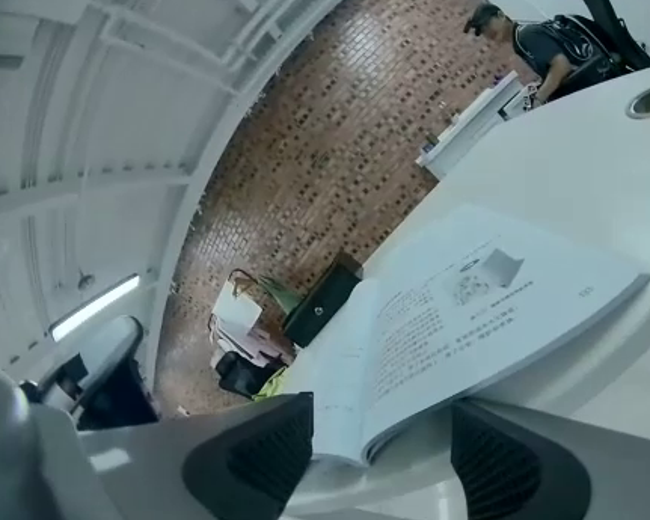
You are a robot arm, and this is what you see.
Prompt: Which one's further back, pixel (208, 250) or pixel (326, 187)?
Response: pixel (208, 250)

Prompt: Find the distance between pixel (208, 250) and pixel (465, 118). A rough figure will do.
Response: 10 ft

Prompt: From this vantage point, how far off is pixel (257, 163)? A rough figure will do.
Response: 8 ft

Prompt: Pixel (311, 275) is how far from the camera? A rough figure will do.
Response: 8 ft

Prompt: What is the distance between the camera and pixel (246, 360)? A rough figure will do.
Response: 8 ft

